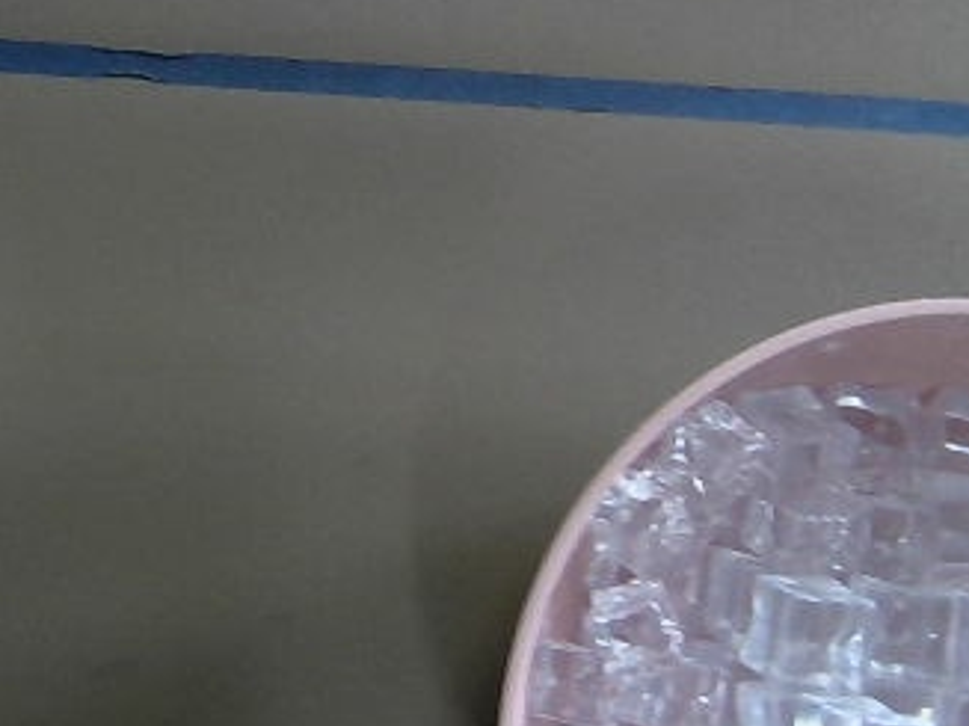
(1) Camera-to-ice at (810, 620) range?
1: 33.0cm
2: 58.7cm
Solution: 1
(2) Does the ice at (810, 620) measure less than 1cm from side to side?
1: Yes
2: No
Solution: 2
